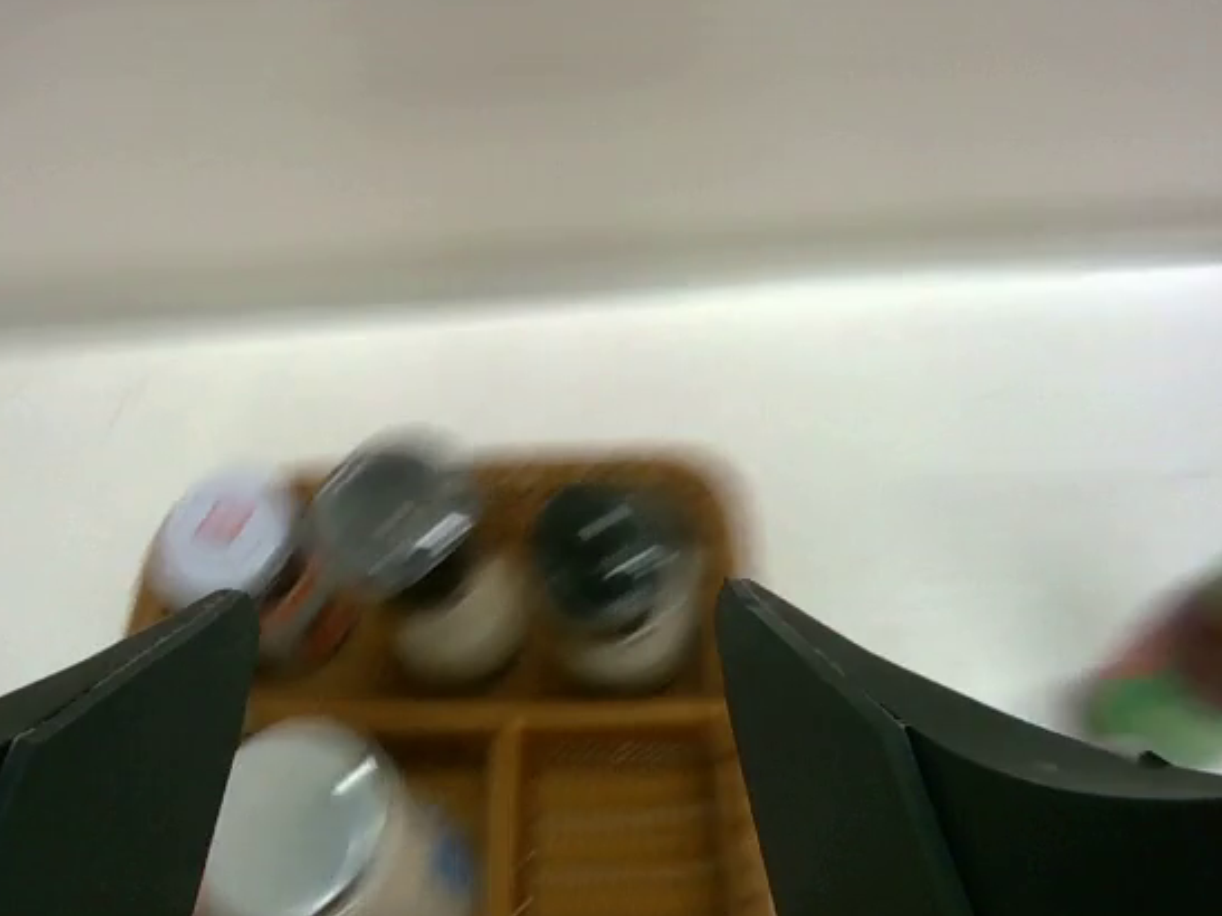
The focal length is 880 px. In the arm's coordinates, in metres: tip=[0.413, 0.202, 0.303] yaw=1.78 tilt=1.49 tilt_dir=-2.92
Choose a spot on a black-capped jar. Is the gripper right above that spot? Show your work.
Black-capped jar: at (398, 510)
Going straight down, the gripper lands at: (636, 900)
Error right in the image ≈ -0.066 m
Error up in the image ≈ 0.115 m
Image right, in the arm's axes = (cos(yaw), sin(yaw)) = (cos(1.78), sin(1.78)) = (-0.208, 0.978)
Image up, in the arm's axes = (-sin(yaw), cos(yaw)) = (-0.978, -0.208)
Move = error right × image right + error up × image up = -0.066 × (-0.208, 0.978) + 0.115 × (-0.978, -0.208) = (-0.099, -0.088) m
Goal = tip + move = (0.413, 0.202) + (-0.099, -0.088) = (0.314, 0.114) m
Distance to move = √((-0.099)² + (-0.088)²) = 0.132 m
Lined up (within 0.02 m)? 0.132 ≥ 0.02, so no
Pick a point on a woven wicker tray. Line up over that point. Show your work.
Woven wicker tray: at (602, 807)
Going straight down, the gripper lands at: (636, 900)
Error right in the image ≈ -0.011 m
Error up in the image ≈ 0.038 m
Image right, in the arm's axes = (cos(yaw), sin(yaw)) = (cos(1.78), sin(1.78)) = (-0.208, 0.978)
Image up, in the arm's axes = (-sin(yaw), cos(yaw)) = (-0.978, -0.208)
Move = error right × image right + error up × image up = -0.011 × (-0.208, 0.978) + 0.038 × (-0.978, -0.208) = (-0.035, -0.019) m
Goal = tip + move = (0.413, 0.202) + (-0.035, -0.019) = (0.378, 0.183) m
Distance to move = √((-0.035)² + (-0.019)²) = 0.040 m
Lined up to begin with (within 0.02 m)? 0.040 ≥ 0.02, so no
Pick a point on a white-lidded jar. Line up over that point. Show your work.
White-lidded jar: at (333, 863)
Going straight down, the gripper lands at: (636, 900)
Error right in the image ≈ -0.073 m
Error up in the image ≈ -0.012 m (as if seen from straight overhead; perspective puts the point's pixel above the landing spot)
Image right, in the arm's axes = (cos(yaw), sin(yaw)) = (cos(1.78), sin(1.78)) = (-0.208, 0.978)
Image up, in the arm's axes = (-sin(yaw), cos(yaw)) = (-0.978, -0.208)
Move = error right × image right + error up × image up = -0.073 × (-0.208, 0.978) + (-0.012) × (-0.978, -0.208) = (0.027, -0.069) m
Goal = tip + move = (0.413, 0.202) + (0.027, -0.069) = (0.440, 0.133) m
Distance to move = √(0.027² + (-0.069)²) = 0.074 m
Lined up to begin with (within 0.02 m)? 0.074 ≥ 0.02, so no
